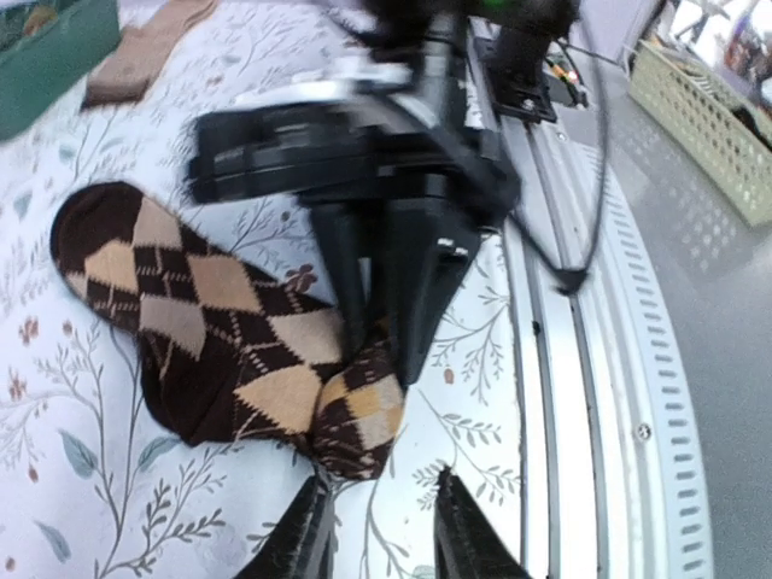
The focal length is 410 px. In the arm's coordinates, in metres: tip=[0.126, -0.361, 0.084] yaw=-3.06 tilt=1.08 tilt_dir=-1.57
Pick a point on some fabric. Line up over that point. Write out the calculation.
Fabric: pixel (243, 358)
Where the gripper would land: (356, 512)
Gap right in the picture: about -0.054 m
Gap up in the picture: about 0.063 m
Picture right, in the arm's axes = (cos(yaw), sin(yaw)) = (cos(-3.06), sin(-3.06)) = (-0.997, -0.082)
Picture up, in the arm's axes = (-sin(yaw), cos(yaw)) = (0.082, -0.997)
Move = gap right * picture right + gap up * picture up = -0.054 * (-0.997, -0.082) + 0.063 * (0.082, -0.997) = (0.059, -0.058) m
Goal = tip + move = (0.126, -0.361) + (0.059, -0.058) = (0.185, -0.419) m
Length of the move = sqrt(0.059^2 + (-0.058)^2) = 0.083 m
Lined up before the move (within 0.02 m)? 0.083 >= 0.02, so no
